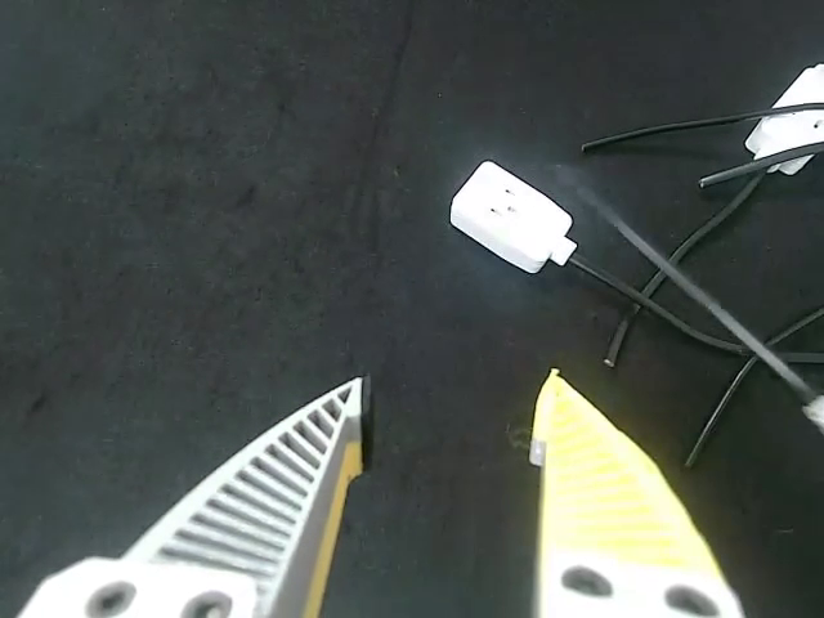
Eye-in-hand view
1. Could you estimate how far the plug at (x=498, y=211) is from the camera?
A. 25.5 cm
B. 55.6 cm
A
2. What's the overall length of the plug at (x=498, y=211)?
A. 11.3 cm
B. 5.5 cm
B
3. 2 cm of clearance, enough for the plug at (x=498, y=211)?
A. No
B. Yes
A
